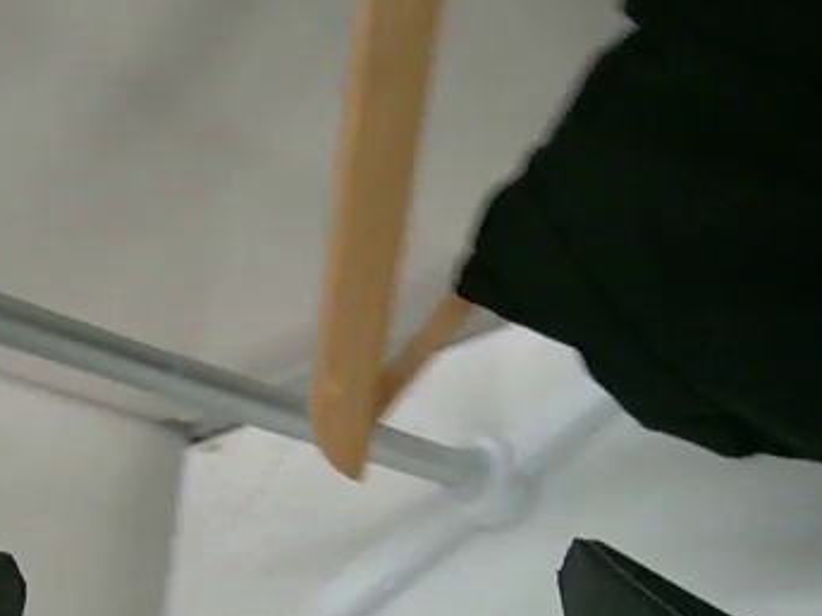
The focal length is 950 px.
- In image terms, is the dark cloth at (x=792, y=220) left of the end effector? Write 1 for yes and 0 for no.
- 0
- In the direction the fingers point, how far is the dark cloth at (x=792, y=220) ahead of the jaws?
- 4.6 in
